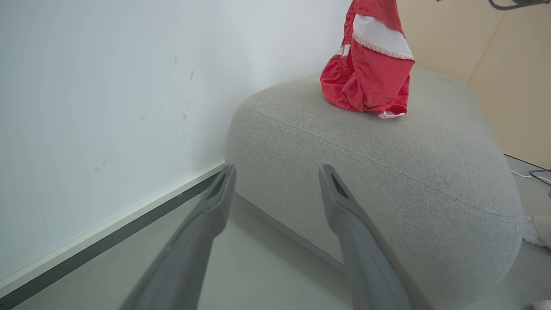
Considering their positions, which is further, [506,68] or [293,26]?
[506,68]

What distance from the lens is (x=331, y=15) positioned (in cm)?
81.7

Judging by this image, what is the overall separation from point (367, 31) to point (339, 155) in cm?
20.1

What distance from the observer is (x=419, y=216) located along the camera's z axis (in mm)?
303

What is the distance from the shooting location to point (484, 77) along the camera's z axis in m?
0.913

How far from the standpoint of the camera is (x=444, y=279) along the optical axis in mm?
305

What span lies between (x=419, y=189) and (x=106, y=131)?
1.779ft

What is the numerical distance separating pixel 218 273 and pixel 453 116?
2.083 feet

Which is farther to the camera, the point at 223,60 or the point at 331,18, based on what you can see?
the point at 331,18

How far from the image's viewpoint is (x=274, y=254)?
51.8cm

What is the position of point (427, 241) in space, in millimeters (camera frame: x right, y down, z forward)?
(222, 115, 302)

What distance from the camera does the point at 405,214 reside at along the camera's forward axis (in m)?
0.310

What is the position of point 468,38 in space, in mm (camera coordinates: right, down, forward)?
(860, -565, 884)

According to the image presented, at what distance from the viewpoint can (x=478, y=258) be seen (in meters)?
0.281

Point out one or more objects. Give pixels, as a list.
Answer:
- white band [380,35]

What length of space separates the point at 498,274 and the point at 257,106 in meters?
0.480

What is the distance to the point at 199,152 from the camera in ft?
1.929

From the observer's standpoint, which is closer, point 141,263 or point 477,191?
point 477,191
